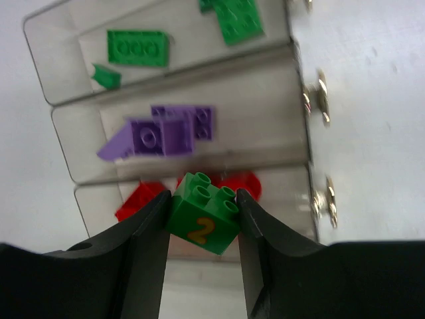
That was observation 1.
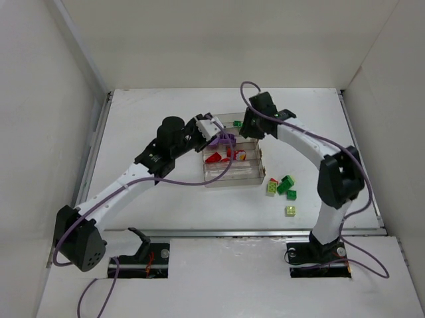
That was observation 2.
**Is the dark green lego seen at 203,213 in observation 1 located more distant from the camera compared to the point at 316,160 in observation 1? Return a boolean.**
False

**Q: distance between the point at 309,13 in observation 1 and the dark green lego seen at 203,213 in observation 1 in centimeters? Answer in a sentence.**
My estimate is 18.7 centimetres.

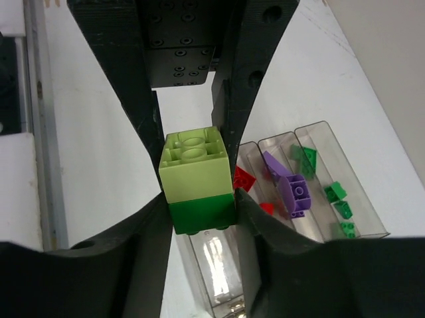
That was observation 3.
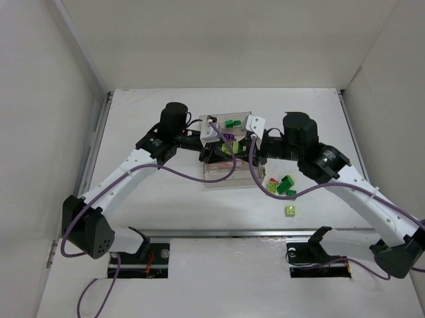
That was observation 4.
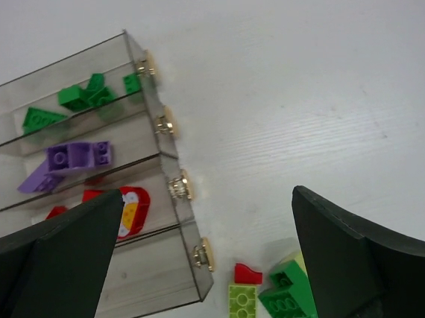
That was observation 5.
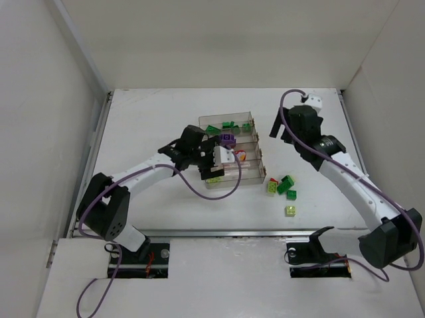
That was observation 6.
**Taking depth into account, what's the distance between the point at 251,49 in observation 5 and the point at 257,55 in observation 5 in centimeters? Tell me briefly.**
Estimated: 1.1 centimetres.

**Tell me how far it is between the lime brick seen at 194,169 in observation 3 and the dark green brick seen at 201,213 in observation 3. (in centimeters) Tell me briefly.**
About 2.5 centimetres.

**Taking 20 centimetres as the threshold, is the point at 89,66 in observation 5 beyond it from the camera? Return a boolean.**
True

